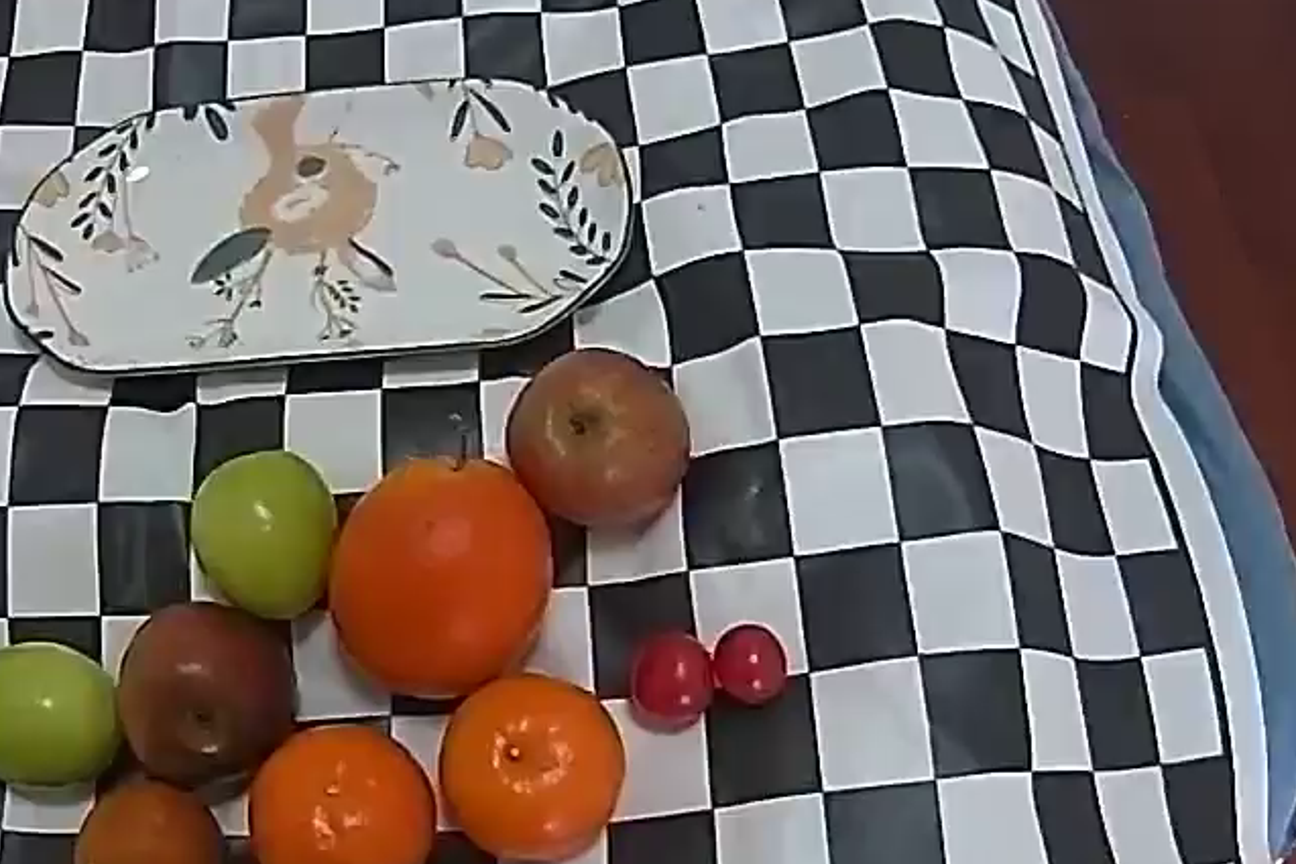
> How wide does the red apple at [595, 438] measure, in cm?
Close to 6.3 cm.
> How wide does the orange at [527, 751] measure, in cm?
Close to 6.0 cm.
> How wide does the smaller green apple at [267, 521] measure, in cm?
Close to 5.1 cm.
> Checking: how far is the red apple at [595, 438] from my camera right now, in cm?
Looks like 43.2 cm.
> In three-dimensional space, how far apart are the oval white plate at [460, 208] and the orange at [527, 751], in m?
Roughly 0.259 m.
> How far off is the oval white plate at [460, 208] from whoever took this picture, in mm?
The oval white plate at [460, 208] sits about 544 mm away.
